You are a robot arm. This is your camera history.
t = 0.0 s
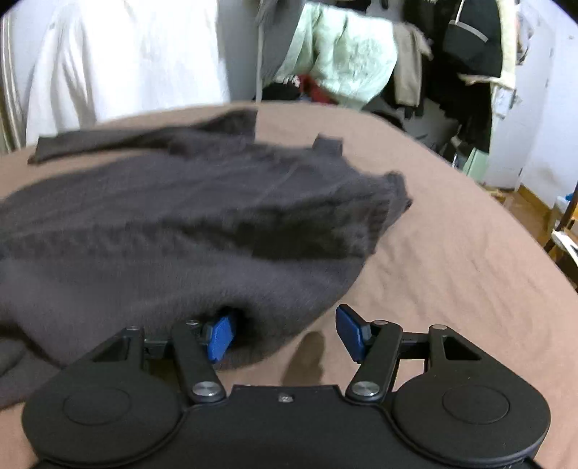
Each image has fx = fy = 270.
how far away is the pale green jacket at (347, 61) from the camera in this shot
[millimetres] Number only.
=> 806
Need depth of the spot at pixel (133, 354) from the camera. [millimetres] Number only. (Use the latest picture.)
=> 68
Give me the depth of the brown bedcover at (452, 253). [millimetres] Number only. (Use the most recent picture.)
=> 236
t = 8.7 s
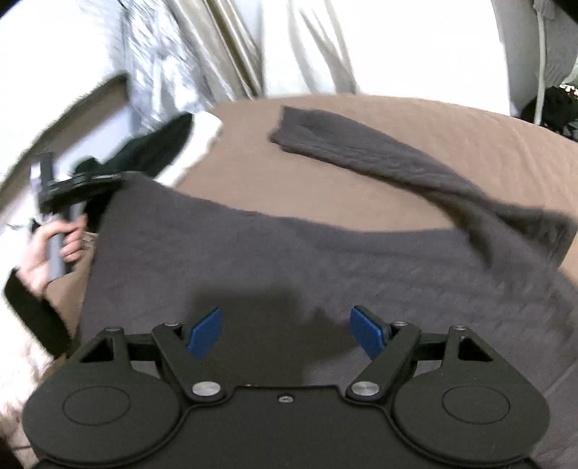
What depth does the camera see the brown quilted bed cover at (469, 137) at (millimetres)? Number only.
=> 345
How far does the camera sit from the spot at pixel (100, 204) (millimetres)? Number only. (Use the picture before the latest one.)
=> 244
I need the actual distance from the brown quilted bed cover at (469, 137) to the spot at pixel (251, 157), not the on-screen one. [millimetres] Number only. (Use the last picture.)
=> 403
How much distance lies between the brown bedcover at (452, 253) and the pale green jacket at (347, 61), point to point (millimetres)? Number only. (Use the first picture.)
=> 915
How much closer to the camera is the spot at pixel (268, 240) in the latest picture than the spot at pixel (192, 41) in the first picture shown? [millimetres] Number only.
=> 326
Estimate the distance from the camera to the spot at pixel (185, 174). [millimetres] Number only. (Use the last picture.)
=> 518
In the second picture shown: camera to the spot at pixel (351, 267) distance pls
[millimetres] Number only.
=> 265
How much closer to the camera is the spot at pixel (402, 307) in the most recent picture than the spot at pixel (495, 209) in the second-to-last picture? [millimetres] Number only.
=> 96
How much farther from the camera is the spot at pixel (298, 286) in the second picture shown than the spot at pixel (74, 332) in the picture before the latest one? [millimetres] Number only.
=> 132
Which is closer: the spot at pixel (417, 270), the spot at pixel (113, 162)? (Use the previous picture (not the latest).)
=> spot at pixel (417, 270)
